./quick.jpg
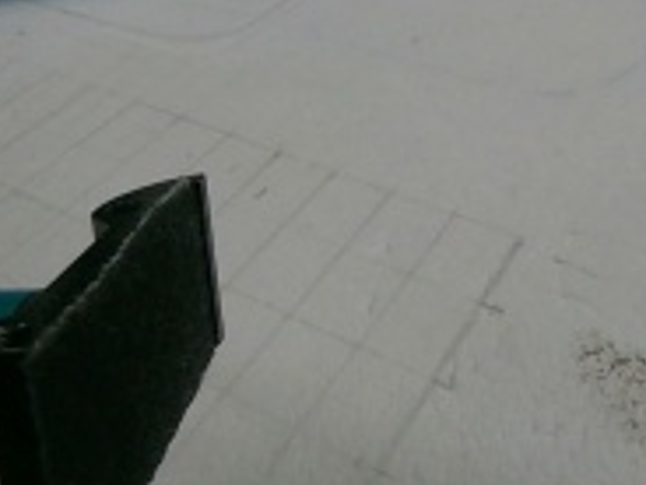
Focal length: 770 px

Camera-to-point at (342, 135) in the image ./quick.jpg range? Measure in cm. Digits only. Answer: 23.3
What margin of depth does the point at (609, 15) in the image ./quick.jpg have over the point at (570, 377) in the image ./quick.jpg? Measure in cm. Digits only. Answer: 9.8
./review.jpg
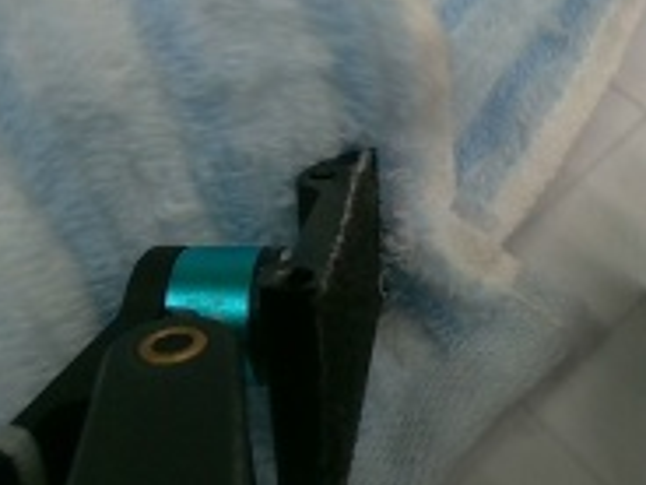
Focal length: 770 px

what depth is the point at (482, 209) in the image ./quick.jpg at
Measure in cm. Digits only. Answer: 20.3
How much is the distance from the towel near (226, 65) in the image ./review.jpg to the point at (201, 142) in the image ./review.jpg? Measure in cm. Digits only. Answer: 1.3
